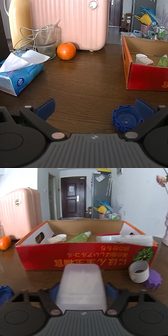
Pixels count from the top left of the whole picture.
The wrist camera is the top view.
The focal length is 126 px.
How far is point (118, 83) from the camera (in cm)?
31.1
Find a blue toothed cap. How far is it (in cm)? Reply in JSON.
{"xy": [125, 121], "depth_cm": 20.6}
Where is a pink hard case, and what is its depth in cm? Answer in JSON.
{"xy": [69, 18], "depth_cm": 41.0}
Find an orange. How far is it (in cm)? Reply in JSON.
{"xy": [66, 51], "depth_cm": 39.1}
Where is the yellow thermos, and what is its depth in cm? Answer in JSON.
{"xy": [18, 13], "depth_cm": 42.7}
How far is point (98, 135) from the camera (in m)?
0.059
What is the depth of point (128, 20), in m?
3.463
